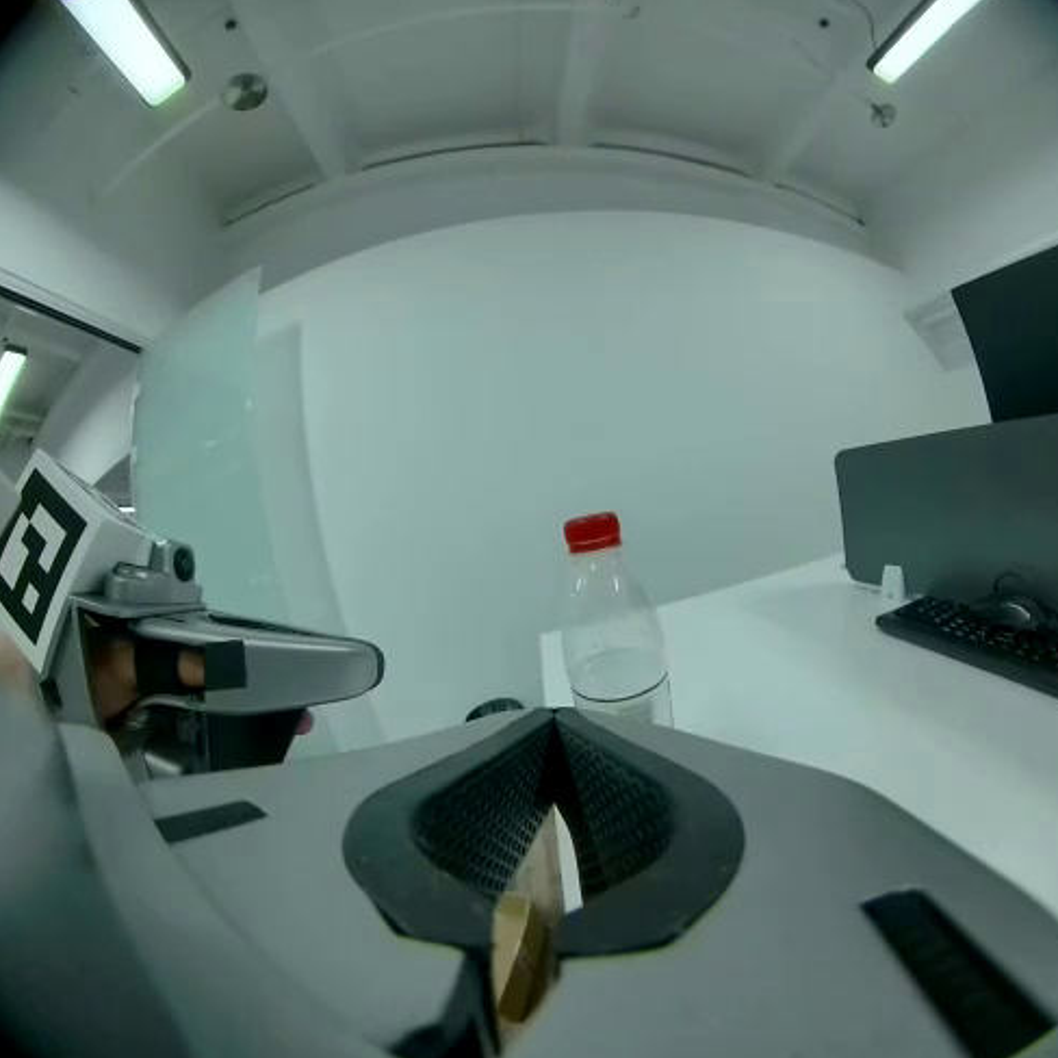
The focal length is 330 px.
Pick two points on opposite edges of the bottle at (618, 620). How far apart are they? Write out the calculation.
True size ≈ 5.7 cm
Endpoints: (561, 629), (657, 615)
Size in pixels = sqrt((657 - 561)^2 + (629 - 615)^2) = 97 px
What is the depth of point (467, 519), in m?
1.27
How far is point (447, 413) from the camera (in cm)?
123.1
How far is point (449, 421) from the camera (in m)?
1.23
